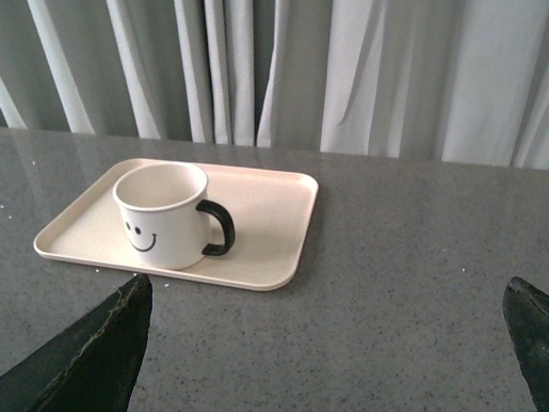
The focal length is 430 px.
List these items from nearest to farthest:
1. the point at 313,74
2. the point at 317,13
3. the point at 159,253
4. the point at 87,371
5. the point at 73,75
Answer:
the point at 87,371 < the point at 159,253 < the point at 317,13 < the point at 313,74 < the point at 73,75

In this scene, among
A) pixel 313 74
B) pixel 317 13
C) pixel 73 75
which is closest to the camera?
pixel 317 13

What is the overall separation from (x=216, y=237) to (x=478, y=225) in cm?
31.8

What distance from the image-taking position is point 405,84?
1.931ft

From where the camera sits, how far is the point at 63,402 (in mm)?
69

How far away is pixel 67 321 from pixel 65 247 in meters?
0.12

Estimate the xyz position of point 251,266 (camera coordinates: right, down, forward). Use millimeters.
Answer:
(-25, 65, 462)

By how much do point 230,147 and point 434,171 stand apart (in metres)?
0.33

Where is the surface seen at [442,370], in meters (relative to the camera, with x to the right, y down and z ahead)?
(0.141, 0.138, 0.352)

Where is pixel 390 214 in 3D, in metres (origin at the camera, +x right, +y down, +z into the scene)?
(0.149, 0.010, 0.539)

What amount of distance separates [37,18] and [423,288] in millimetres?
679

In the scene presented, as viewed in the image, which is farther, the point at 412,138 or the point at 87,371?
the point at 412,138

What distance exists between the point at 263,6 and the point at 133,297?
1.900ft

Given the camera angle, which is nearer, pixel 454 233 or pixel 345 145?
pixel 454 233

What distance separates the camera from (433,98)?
2.017 feet

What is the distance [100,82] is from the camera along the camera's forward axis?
74.4cm

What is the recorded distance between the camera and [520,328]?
91mm

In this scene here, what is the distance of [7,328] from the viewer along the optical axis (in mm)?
405

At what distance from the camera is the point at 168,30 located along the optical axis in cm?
65.9

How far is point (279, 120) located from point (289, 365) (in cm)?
41.8

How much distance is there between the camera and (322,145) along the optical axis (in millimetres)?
684

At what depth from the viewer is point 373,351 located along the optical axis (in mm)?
370

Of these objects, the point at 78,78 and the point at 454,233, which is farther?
the point at 78,78
